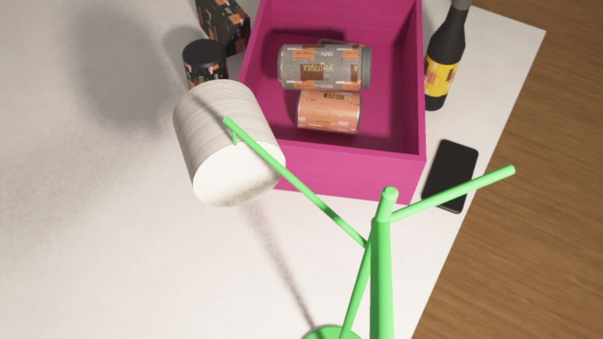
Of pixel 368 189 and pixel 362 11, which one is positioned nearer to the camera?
pixel 368 189

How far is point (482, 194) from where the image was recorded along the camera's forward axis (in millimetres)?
1715

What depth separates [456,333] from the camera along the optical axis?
1.428 meters

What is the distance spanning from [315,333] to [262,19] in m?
0.553

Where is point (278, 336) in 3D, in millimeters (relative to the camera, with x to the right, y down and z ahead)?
(-31, 229, 667)

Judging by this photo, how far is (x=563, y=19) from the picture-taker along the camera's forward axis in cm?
230.7

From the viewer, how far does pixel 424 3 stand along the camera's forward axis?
1.113 metres

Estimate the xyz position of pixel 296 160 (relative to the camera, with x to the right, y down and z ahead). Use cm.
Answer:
(-0.8, -1.4, 73.4)

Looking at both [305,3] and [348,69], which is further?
[305,3]

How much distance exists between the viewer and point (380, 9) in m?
0.955

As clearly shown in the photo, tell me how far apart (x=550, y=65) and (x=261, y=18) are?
1.699 meters

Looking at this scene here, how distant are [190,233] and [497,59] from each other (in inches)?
27.94

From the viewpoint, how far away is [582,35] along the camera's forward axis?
223.9 cm

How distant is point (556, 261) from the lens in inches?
61.92

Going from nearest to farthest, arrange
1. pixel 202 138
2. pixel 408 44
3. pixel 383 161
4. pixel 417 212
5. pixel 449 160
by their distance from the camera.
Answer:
pixel 417 212 → pixel 202 138 → pixel 383 161 → pixel 449 160 → pixel 408 44

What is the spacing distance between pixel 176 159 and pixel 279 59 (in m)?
0.246

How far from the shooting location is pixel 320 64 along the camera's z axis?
0.778 m
